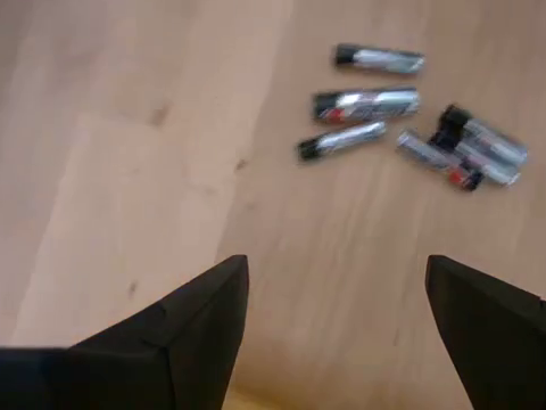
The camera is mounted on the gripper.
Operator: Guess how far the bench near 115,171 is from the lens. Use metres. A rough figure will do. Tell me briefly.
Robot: Maybe 0.20 m.
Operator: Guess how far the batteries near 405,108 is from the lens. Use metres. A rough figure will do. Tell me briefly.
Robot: Maybe 0.17 m.
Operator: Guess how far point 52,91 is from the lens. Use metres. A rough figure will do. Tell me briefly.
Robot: Maybe 0.21 m.
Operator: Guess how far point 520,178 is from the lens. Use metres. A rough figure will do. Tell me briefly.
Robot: Maybe 0.16 m.
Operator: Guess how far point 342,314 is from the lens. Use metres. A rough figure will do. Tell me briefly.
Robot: Maybe 0.18 m.
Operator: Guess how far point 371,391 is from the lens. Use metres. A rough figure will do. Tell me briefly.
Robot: Maybe 0.17 m.
